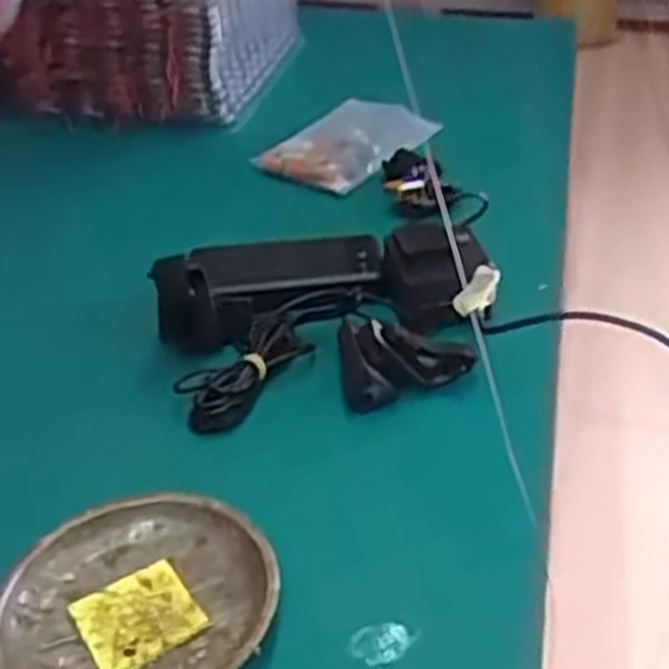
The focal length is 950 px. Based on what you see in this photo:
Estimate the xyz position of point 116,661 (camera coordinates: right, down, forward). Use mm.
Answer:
(-110, 166, 491)

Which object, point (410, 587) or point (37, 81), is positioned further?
point (37, 81)

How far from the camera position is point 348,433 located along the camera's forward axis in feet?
2.08

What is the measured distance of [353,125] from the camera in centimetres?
101.0

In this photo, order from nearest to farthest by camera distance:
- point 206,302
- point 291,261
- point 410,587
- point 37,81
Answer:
point 410,587, point 206,302, point 291,261, point 37,81

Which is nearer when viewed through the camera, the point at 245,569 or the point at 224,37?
the point at 245,569

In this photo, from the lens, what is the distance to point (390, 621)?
506mm

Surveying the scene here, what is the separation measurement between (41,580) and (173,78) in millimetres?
639

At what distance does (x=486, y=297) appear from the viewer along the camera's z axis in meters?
0.71

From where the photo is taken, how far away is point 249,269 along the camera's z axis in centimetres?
75.8

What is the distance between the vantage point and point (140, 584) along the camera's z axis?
1.743 feet

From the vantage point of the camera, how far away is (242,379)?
0.65 metres

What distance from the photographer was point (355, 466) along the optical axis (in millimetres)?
584

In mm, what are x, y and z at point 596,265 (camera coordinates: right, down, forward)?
(229, -60, 811)

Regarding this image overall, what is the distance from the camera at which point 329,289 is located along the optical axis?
2.426 ft

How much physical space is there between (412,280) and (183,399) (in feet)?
0.64

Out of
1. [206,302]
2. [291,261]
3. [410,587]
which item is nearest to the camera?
[410,587]

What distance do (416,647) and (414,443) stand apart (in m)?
0.15

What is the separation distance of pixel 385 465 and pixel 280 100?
722 millimetres

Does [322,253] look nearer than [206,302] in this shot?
No

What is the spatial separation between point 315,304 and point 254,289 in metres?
0.05

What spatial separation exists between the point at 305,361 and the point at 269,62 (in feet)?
2.08

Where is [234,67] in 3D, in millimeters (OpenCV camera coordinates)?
(-116, -309, 1094)
